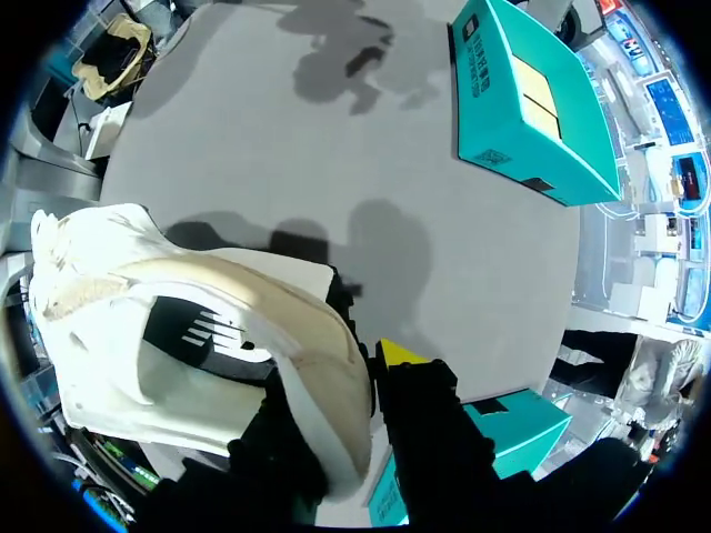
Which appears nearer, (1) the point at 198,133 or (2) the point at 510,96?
(2) the point at 510,96

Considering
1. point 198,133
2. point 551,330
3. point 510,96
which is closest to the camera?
point 510,96

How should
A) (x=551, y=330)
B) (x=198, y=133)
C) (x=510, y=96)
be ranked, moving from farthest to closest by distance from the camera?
(x=551, y=330) > (x=198, y=133) > (x=510, y=96)

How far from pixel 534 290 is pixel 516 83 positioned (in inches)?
13.19

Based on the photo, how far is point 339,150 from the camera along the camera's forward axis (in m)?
0.280

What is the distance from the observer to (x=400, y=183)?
292 mm

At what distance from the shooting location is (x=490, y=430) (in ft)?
0.792

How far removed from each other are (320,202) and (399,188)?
0.335 ft

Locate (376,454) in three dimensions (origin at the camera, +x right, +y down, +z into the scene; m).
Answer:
(0.028, 0.355, 0.308)

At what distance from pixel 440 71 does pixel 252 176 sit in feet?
1.138

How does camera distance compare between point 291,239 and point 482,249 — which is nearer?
point 291,239

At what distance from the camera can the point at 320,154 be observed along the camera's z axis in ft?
0.907

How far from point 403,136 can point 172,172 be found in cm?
33.8

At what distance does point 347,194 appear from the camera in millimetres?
284

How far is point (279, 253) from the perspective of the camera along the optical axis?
27.7cm

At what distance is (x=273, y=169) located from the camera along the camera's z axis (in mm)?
269

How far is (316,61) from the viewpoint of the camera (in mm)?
266

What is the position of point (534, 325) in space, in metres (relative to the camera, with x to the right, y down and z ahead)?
(0.328, 0.132, 0.339)

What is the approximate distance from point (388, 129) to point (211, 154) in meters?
0.246

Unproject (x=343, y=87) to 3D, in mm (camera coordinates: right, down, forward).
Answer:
(-24, -242, 275)

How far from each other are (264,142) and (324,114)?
88mm

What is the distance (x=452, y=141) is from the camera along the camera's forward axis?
300 millimetres
